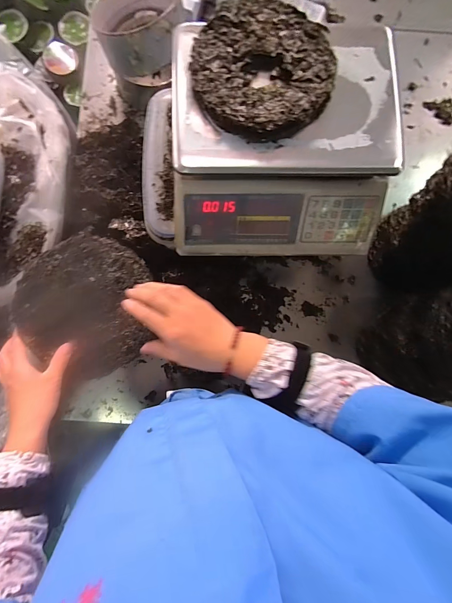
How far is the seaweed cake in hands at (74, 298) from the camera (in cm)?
43.1
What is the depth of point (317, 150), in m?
0.417
